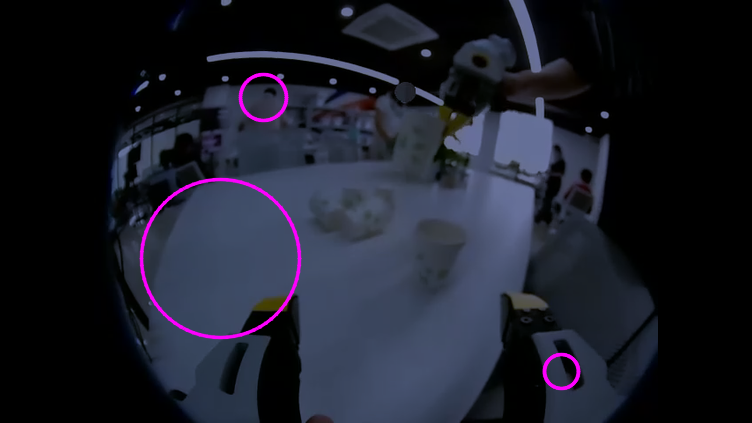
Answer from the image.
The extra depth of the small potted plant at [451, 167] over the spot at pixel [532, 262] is 52.3 cm.
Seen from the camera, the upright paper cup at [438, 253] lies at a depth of 22.5 cm.
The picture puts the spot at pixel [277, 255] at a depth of 28.0 cm.
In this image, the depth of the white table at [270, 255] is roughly 27.6 cm.
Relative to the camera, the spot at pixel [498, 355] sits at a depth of 15.0 cm.
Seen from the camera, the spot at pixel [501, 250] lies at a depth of 38.2 cm.
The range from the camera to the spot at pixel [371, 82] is 464.8 cm.
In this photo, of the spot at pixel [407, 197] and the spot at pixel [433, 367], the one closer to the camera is the spot at pixel [433, 367].
